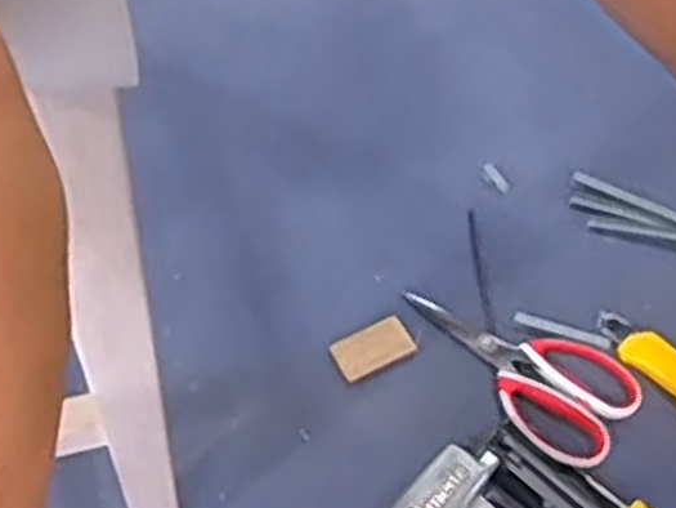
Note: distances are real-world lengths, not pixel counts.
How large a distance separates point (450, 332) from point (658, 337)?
163 millimetres

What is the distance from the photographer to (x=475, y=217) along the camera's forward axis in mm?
889

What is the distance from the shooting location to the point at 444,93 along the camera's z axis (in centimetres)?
94.0

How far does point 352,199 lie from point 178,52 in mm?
212

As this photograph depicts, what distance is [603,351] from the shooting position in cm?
82.2

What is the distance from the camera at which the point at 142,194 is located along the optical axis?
2.819 feet

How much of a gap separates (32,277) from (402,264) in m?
0.68

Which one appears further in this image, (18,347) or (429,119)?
(429,119)

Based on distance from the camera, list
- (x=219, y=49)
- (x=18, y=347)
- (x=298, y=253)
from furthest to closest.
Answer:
(x=219, y=49)
(x=298, y=253)
(x=18, y=347)

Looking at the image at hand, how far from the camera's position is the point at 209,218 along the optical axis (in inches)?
33.66

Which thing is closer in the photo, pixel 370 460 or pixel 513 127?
pixel 370 460

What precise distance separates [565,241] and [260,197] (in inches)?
10.20

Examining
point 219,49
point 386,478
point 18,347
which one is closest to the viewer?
point 18,347

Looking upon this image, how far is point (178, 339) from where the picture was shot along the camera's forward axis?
0.80 metres

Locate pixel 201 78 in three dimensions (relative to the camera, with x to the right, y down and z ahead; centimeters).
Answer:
(-12.2, -15.7, 92.4)

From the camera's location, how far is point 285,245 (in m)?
0.85

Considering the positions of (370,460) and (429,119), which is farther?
(429,119)

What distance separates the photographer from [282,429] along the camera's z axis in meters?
0.77

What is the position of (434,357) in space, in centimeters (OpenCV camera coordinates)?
(7.5, 8.1, 80.8)

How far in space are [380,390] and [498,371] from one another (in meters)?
0.09

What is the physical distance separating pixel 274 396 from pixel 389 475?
105mm

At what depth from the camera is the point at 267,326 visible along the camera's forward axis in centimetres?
81.1

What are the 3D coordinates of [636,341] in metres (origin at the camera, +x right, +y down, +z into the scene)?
(0.233, 0.069, 0.820)
